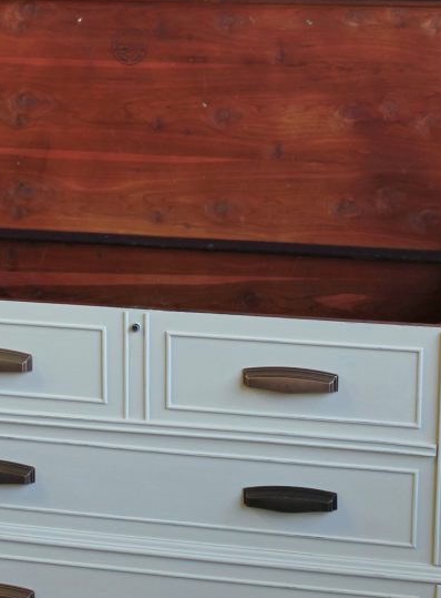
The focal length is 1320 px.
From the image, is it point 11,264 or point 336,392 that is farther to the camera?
point 11,264

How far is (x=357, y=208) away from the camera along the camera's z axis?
2204 mm

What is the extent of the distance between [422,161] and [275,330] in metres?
0.45

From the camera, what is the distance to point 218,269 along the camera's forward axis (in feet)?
7.57

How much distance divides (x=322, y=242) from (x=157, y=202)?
292 millimetres

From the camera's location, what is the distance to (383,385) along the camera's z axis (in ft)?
6.19

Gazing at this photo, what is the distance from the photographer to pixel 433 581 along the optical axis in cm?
193

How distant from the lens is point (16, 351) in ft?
6.50

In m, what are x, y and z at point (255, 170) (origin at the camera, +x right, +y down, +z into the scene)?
(0.06, -0.22, 2.22)

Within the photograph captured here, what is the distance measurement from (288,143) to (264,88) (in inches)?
4.0

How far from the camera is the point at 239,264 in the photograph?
229 centimetres

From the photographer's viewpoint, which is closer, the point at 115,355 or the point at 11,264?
the point at 115,355

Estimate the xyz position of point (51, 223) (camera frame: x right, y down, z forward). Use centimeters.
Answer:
(-30, -13, 232)

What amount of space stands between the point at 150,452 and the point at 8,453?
23 cm

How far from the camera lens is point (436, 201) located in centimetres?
217

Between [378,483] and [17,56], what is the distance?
964 mm

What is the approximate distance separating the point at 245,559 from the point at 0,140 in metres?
0.85

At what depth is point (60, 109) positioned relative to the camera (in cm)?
228

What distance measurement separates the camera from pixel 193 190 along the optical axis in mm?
2254

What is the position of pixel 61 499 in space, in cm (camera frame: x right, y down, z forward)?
(-25, 31, 204)

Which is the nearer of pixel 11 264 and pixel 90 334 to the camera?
pixel 90 334
